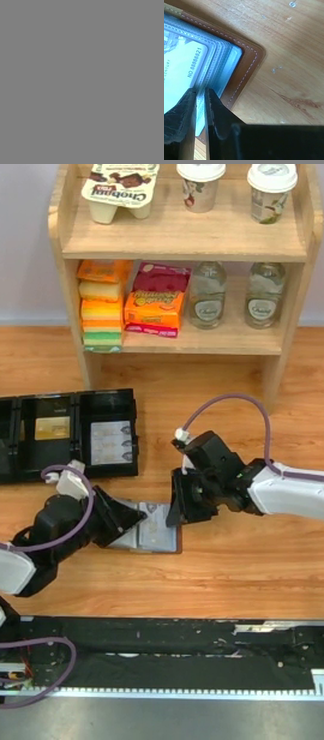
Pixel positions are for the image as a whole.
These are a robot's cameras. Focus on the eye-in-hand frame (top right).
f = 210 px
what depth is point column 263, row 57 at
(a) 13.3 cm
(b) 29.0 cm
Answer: (a) 13.3 cm
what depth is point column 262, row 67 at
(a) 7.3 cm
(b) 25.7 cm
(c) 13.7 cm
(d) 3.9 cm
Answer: (c) 13.7 cm
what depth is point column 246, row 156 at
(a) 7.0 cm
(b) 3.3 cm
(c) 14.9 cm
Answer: (b) 3.3 cm
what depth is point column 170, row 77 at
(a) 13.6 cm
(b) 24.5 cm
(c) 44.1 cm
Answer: (a) 13.6 cm
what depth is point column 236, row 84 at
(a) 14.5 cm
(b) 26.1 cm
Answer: (a) 14.5 cm
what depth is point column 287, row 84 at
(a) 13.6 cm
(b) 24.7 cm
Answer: (a) 13.6 cm
